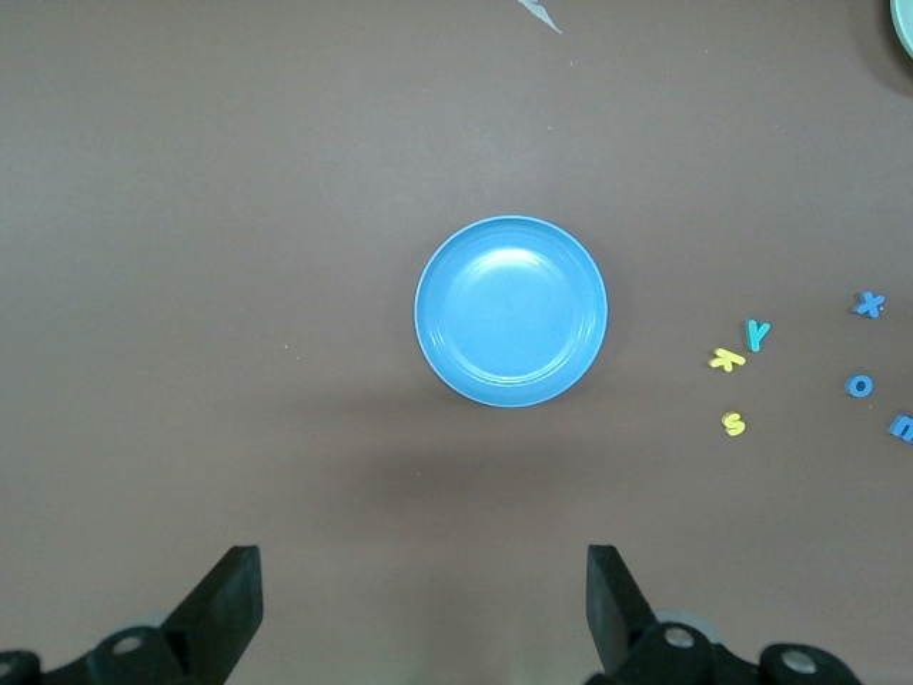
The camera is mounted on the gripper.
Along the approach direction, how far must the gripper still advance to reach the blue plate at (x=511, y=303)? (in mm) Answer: 428 millimetres
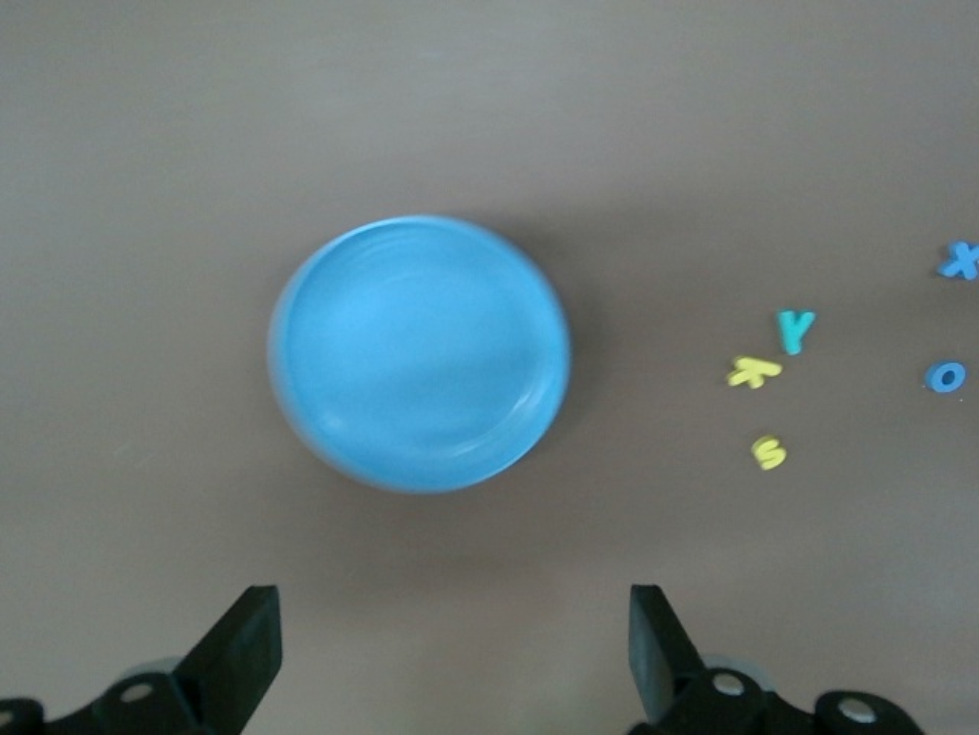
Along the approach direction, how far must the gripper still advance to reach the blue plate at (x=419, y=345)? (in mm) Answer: 262 millimetres
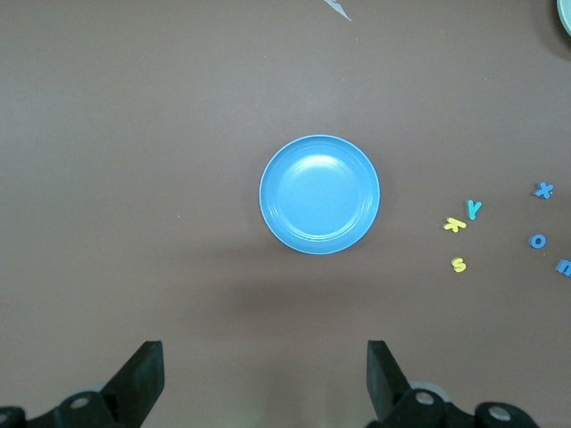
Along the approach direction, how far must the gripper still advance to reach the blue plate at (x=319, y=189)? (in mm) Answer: 428 millimetres
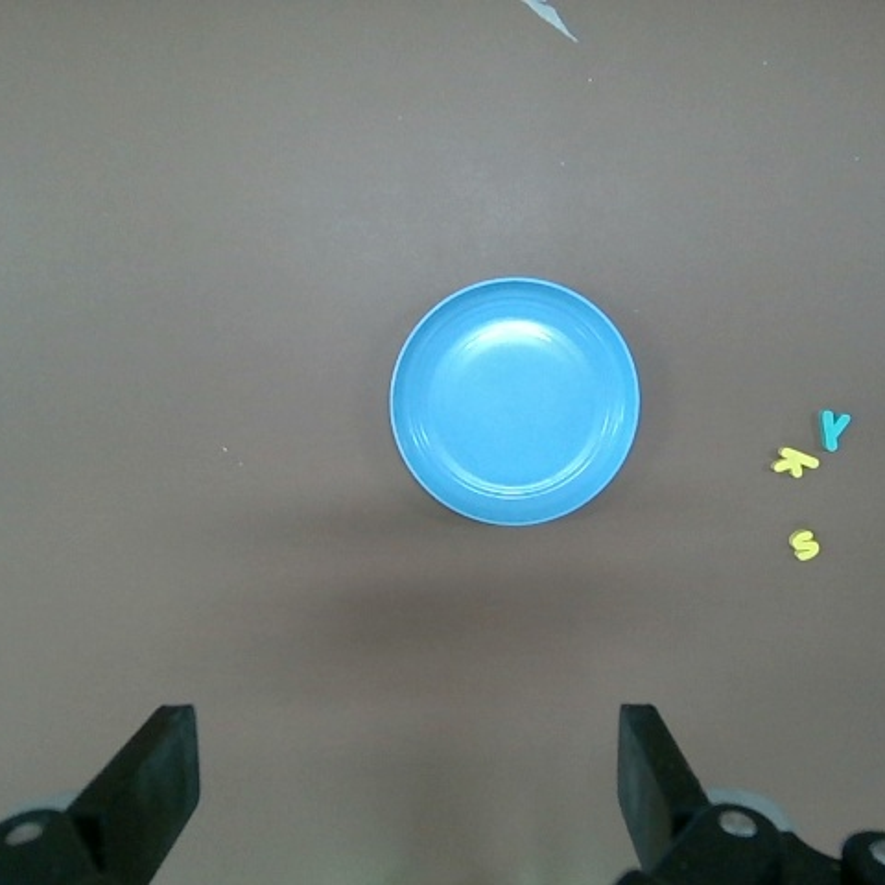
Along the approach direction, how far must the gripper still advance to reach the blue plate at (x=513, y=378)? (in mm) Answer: 427 millimetres
